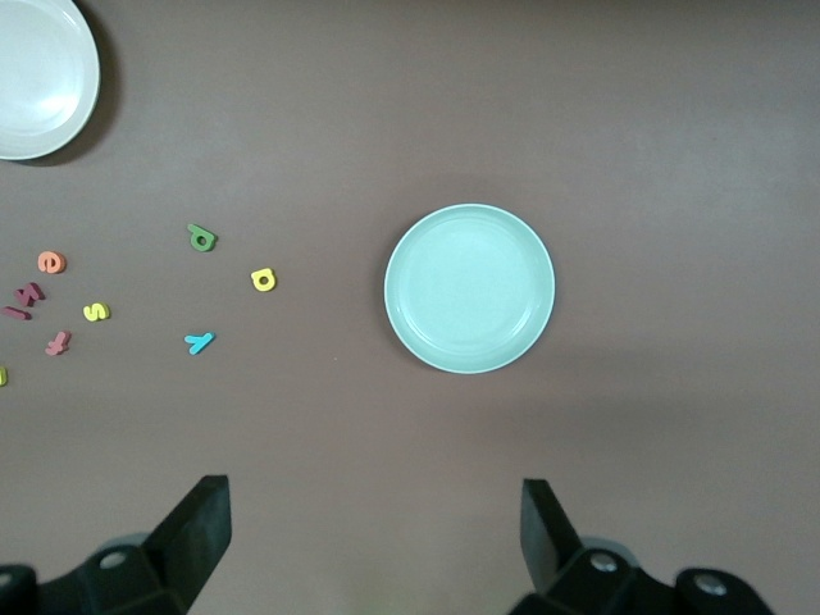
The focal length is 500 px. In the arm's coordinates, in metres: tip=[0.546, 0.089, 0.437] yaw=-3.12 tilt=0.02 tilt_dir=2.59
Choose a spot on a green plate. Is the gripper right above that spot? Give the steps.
Green plate: pixel (469, 288)
Going straight down, the gripper lands at: (393, 315)
Gap right in the picture ≈ 0.091 m
Gap up in the picture ≈ 0.028 m
Picture right, in the arm's axes = (cos(yaw), sin(yaw)) = (cos(-3.12), sin(-3.12)) = (-1.000, -0.022)
Picture up, in the arm's axes = (-sin(yaw), cos(yaw)) = (0.022, -1.000)
Move = gap right × picture right + gap up × picture up = 0.091 × (-1.000, -0.022) + 0.028 × (0.022, -1.000) = (-0.090, -0.030) m
New position = tip + move = (0.546, 0.089) + (-0.090, -0.030) = (0.456, 0.059) m
Length of the move = √((-0.090)² + (-0.030)²) = 0.095 m
Lined up (within 0.02 m)? 0.095 ≥ 0.02, so no
